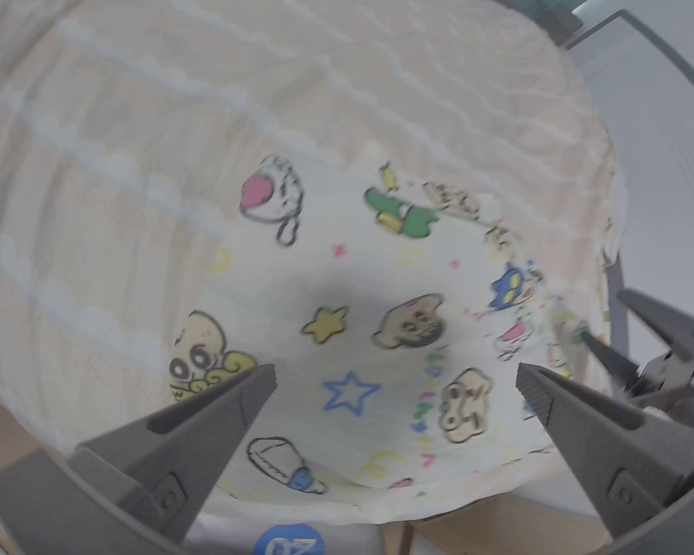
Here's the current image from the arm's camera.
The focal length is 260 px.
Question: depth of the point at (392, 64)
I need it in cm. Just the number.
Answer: 21.5

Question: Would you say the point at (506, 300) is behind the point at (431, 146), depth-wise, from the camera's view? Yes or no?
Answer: No.

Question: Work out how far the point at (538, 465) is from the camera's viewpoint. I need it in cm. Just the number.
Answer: 20.5

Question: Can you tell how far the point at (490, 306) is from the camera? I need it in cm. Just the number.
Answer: 17.0

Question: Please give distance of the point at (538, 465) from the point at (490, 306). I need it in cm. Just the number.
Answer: 22.3

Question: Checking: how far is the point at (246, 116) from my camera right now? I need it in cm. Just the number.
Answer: 14.8

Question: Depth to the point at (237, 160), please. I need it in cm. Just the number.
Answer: 14.5

